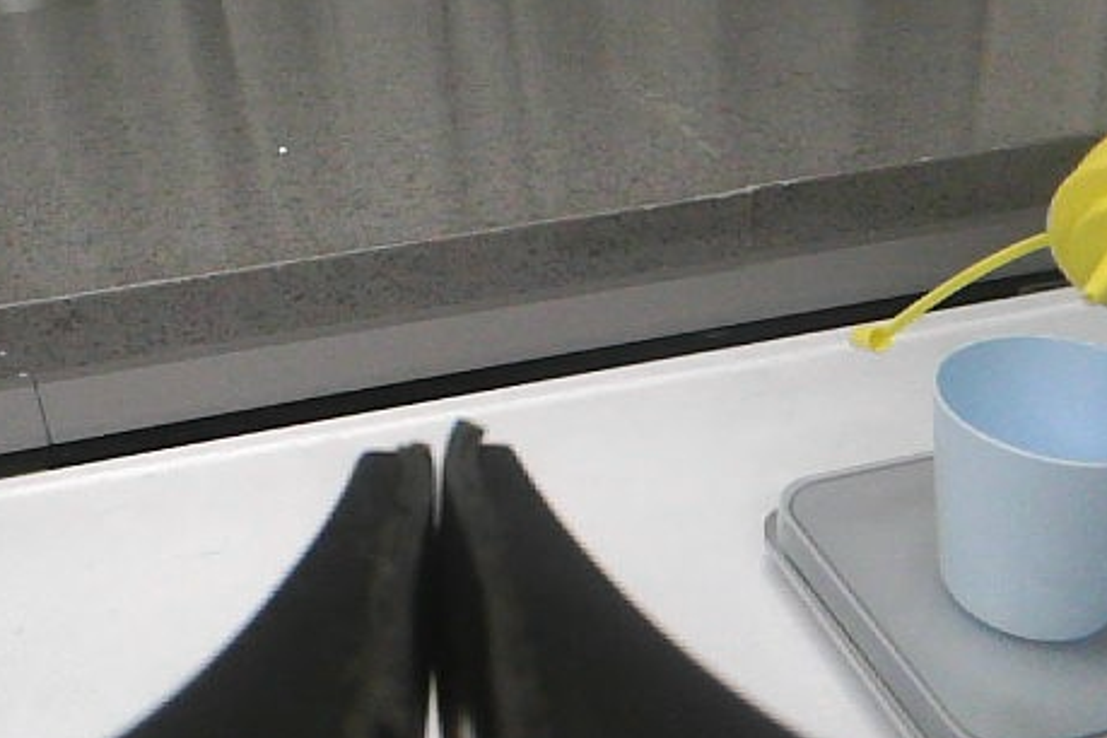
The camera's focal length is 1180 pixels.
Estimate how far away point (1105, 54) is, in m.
0.750
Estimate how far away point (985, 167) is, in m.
0.633
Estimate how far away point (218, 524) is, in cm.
55.2
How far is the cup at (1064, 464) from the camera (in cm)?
39.9
